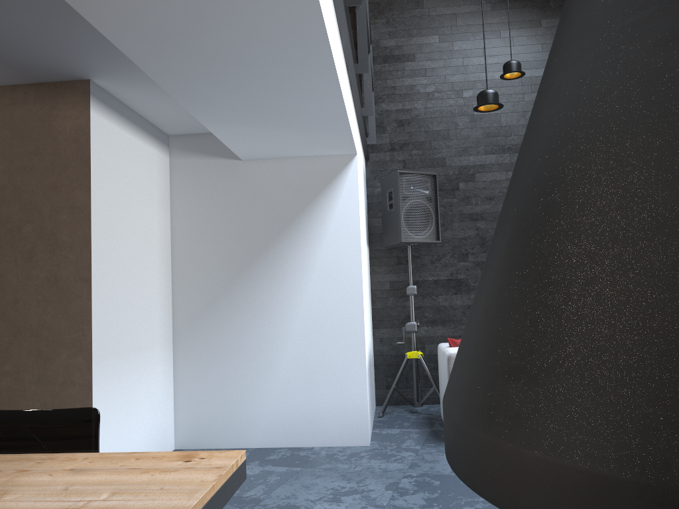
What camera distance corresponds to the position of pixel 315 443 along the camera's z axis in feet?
14.7

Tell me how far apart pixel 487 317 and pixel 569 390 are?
0.74 ft

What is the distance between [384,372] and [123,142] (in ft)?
11.4

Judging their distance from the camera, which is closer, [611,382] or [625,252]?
[611,382]

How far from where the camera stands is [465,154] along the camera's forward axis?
614cm

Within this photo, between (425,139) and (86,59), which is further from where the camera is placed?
(425,139)

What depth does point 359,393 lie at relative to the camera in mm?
4474

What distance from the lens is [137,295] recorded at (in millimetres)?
4032

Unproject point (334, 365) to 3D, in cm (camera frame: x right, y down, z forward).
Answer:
(-4, 86, 450)

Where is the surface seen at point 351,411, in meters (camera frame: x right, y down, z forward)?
(0.09, 1.21, 4.47)

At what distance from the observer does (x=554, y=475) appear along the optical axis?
0.66 metres

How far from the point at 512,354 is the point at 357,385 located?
3805mm

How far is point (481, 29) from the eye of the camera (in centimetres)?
623

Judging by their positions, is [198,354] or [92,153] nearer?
[92,153]

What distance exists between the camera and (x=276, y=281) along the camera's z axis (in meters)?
4.59

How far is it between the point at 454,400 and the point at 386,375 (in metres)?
5.25

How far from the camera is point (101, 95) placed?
364 centimetres

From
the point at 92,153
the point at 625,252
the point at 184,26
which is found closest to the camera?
the point at 625,252

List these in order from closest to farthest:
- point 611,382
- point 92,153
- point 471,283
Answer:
point 611,382 < point 92,153 < point 471,283

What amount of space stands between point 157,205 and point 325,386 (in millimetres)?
1880

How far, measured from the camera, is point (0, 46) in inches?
120

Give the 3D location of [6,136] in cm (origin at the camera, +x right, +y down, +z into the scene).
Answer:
(-201, -71, 354)

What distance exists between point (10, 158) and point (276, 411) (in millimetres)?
2529
